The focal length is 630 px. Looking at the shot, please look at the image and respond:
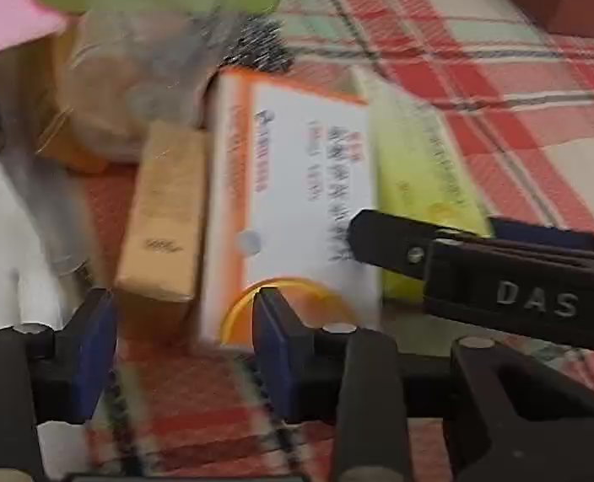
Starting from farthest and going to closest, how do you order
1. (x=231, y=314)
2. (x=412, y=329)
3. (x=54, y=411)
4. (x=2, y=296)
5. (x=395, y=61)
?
(x=395, y=61)
(x=412, y=329)
(x=231, y=314)
(x=2, y=296)
(x=54, y=411)

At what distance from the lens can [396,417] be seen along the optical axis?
80mm

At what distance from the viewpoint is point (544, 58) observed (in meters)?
0.468

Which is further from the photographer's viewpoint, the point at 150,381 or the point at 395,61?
the point at 395,61

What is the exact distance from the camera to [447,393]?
0.326 ft

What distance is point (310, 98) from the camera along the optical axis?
258 mm

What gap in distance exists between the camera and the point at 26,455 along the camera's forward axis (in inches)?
2.59

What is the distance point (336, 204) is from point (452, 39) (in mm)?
263

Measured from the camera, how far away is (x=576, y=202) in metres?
0.360

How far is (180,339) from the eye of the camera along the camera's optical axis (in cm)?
21.2

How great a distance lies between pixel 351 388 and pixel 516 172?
0.302 metres

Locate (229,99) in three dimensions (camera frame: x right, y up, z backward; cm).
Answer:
(-2.5, 5.4, -23.4)

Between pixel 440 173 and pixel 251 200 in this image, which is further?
pixel 440 173

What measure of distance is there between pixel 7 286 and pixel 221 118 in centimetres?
10.1

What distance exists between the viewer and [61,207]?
0.230 m

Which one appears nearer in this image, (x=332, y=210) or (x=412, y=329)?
(x=332, y=210)

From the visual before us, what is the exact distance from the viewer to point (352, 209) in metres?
0.234

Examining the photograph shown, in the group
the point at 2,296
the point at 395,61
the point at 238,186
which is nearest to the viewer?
the point at 2,296

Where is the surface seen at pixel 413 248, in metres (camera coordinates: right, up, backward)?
(0.038, -0.003, -0.203)

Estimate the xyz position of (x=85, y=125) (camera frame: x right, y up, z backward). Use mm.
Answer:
(-79, 43, -222)

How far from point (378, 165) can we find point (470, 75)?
0.649 ft

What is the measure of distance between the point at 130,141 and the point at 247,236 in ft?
0.212

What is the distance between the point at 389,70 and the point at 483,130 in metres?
0.070
